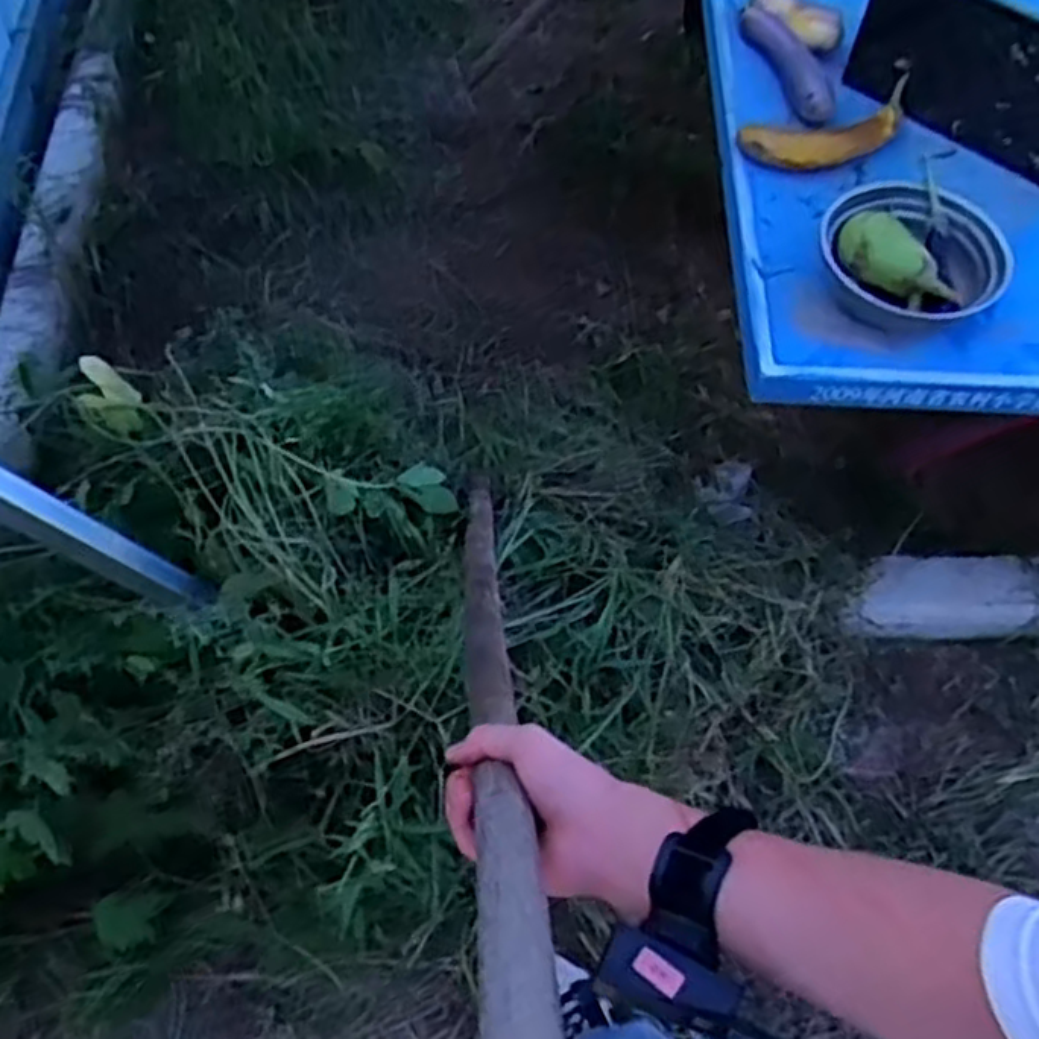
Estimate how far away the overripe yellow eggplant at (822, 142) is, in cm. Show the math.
Endpoints: (736, 139), (907, 82)
True span ≈ 24.3 cm
Span in the image = sqrt((907 - 736)^2 + (139 - 82)^2) = 180 px
Focal length ≈ 980 px
Distance = focal length * true span / span in the image = 980 * 24.3 / 180 = 132.3 cm
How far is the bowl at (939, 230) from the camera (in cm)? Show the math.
Endpoints: (821, 255), (1012, 255)
True span ≈ 23.2 cm
Span in the image = 1012 - 821 = 191 px
Distance = focal length * true span / span in the image = 980 * 23.2 / 191 = 119.0 cm
